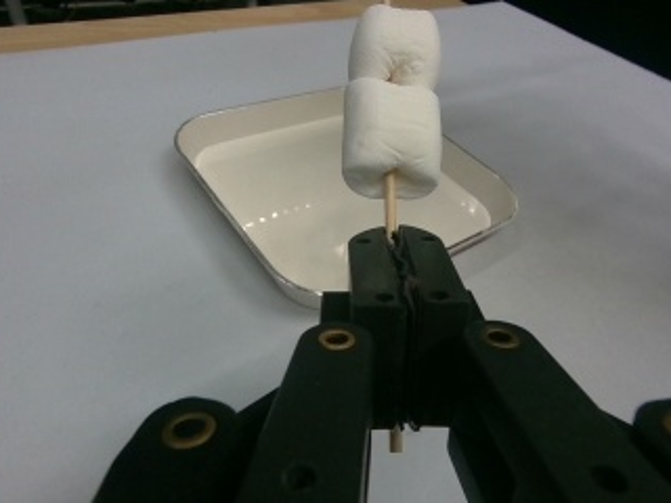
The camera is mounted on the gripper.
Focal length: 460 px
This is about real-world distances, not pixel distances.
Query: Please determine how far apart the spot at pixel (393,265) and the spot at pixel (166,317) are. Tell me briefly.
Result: Close to 12.8 centimetres.
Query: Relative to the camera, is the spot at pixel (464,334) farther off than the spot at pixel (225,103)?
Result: No.
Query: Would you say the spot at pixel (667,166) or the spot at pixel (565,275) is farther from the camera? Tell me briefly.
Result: The spot at pixel (667,166), by depth.
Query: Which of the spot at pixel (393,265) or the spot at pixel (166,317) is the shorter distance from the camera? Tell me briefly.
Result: The spot at pixel (393,265), it seems.
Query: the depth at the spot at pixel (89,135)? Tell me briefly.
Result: Around 26.7 centimetres.
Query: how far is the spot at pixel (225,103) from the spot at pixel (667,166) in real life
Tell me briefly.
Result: Close to 33.3 centimetres.
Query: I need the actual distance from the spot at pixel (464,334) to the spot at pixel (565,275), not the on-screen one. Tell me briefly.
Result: About 19.5 centimetres.
